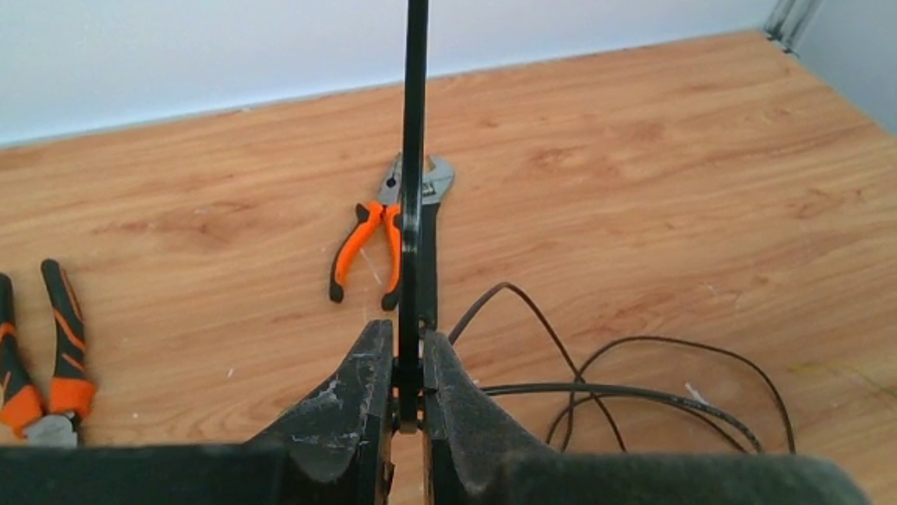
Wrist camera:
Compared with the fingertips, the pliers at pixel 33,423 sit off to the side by 0.23 meters left.
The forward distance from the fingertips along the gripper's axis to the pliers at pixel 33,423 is 0.08 meters.
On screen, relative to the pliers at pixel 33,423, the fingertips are higher.
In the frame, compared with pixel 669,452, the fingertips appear higher.
